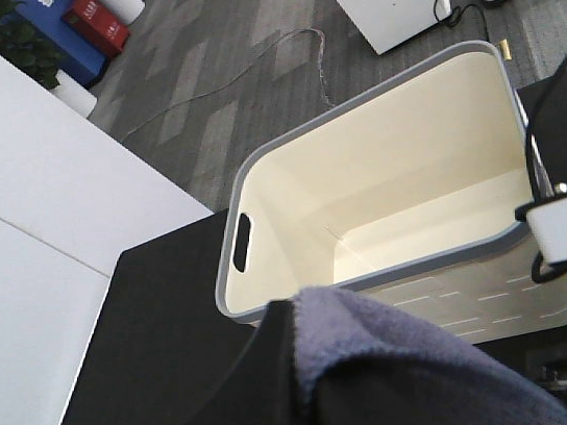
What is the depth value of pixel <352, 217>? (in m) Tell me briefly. Close to 0.77 m.
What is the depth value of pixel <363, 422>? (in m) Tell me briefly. Close to 0.07 m.
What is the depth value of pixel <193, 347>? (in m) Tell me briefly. Close to 0.88 m.
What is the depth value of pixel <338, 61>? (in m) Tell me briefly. Close to 2.45 m.
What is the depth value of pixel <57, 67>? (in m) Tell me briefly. Close to 4.54 m.
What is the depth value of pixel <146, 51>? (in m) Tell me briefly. Close to 4.43 m.
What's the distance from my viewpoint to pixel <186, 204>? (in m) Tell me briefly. Close to 1.62 m.
